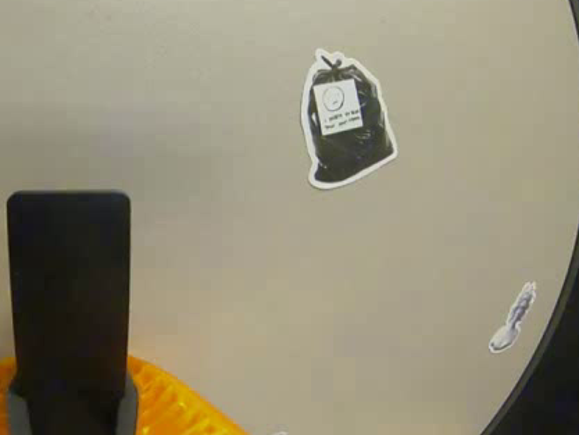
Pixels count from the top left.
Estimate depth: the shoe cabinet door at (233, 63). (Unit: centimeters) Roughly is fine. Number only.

14

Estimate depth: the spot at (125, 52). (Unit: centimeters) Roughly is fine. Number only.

13

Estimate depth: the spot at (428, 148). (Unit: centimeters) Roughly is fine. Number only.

19

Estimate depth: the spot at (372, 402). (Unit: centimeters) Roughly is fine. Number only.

21

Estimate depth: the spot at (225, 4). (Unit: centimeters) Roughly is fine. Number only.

14

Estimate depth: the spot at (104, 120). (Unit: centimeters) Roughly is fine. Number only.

13

